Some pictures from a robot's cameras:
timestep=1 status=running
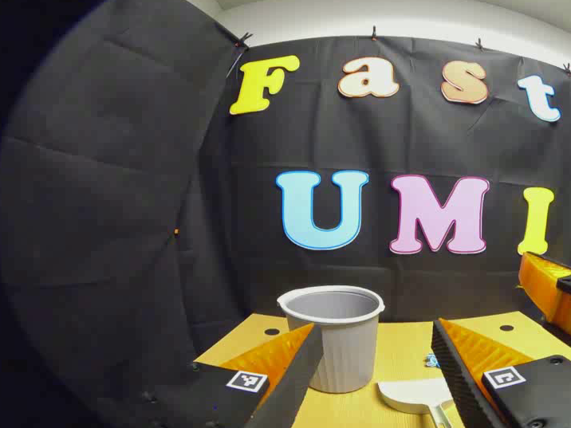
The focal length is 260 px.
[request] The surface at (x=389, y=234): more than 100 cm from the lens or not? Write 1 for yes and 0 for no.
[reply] 0
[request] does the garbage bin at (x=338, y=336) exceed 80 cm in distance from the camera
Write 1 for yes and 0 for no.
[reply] 0
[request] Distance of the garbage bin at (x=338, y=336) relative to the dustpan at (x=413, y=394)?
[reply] I'd say 25.2 cm.
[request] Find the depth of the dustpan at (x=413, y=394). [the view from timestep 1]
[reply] The dustpan at (x=413, y=394) sits about 38.0 cm away.
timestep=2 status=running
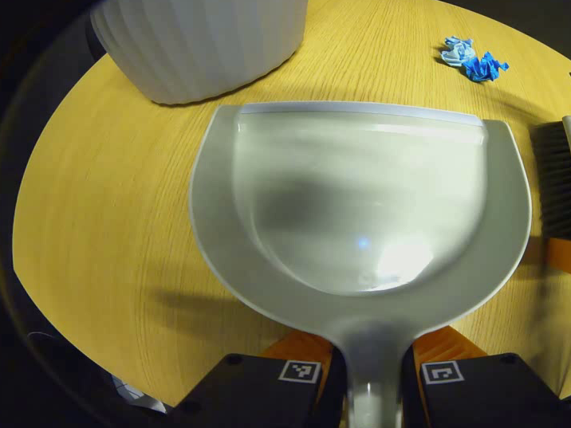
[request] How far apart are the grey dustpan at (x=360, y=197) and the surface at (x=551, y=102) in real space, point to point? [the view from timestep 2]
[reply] It comes to 33.5 cm.
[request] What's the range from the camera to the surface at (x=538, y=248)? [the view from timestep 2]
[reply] Roughly 13.3 cm from the viewpoint.
